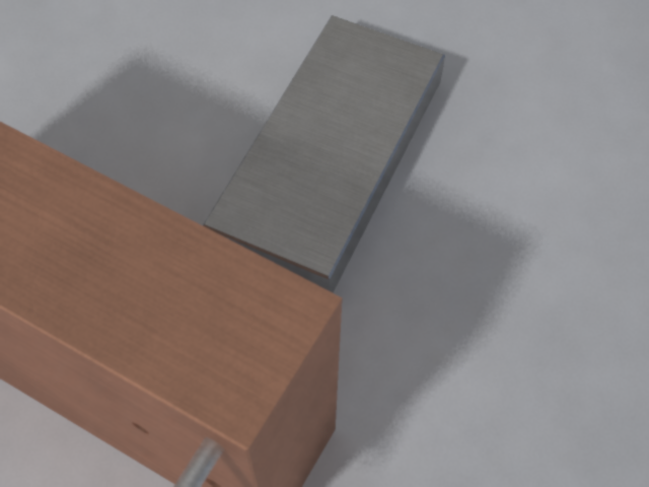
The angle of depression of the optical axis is 61°.
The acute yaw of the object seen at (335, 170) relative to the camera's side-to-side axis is 65°.
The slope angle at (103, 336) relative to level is 0°.
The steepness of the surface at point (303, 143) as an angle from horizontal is 0°.
